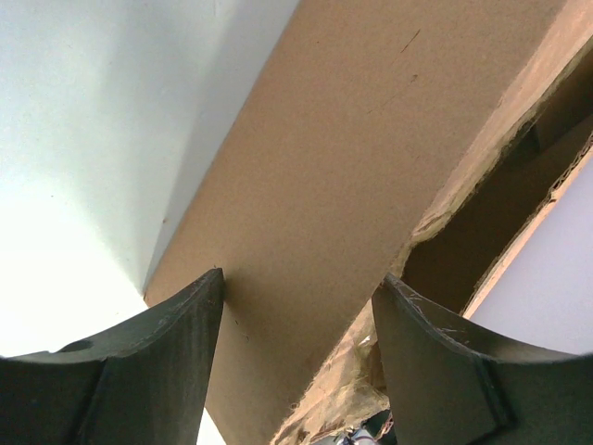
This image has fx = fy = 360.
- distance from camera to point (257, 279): 0.14 metres.
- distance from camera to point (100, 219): 0.15 metres.
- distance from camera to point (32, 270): 0.15 metres.
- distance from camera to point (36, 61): 0.11 metres.
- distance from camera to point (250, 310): 0.14 metres.
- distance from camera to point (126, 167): 0.15 metres.
